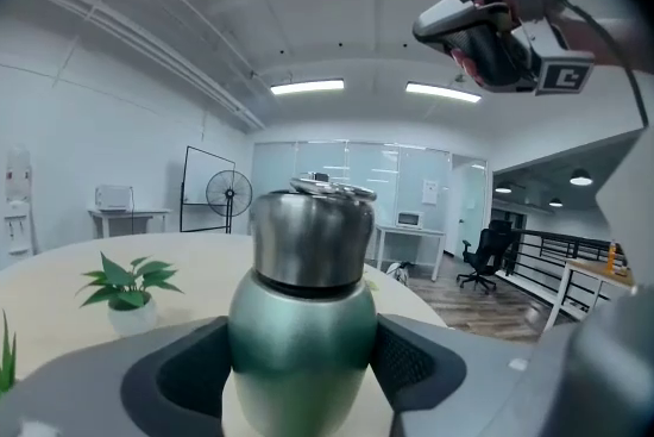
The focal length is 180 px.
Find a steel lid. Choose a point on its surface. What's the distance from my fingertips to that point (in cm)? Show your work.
Where the fingertips would meet: at (315, 311), depth ~ 11.0 cm
Steel lid: at (312, 238), depth ~ 8.8 cm
Forward = object depth - fingertip depth = 8.8 - 11.0 = -2.2 cm
Right of the fingertips ~ -0.3 cm
Down from the fingertips ~ -4.8 cm
Total distance = sqrt(forward**2 + right**2 + down**2) = sqrt((-2.2)**2 + (-0.3)**2 + (-4.8)**2) = 5.3 cm
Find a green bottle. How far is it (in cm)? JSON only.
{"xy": [305, 353], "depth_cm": 8.6}
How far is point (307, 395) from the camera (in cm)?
8.6
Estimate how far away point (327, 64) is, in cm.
238.2
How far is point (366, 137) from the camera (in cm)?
327.0
